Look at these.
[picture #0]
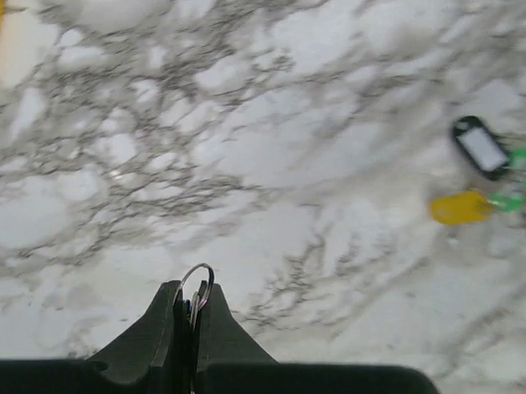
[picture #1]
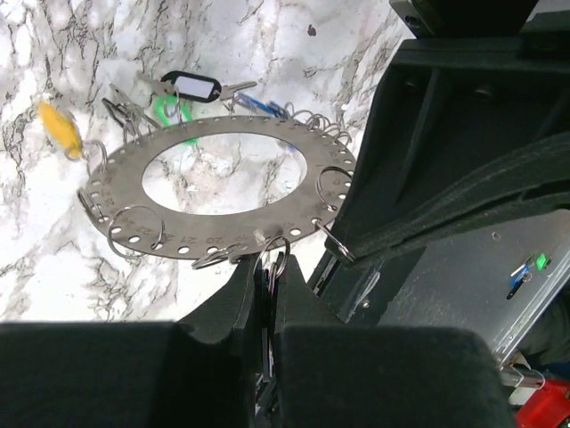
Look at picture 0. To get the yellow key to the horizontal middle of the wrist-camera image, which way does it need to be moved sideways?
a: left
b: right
a
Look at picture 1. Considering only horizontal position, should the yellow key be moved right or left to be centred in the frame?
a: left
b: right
b
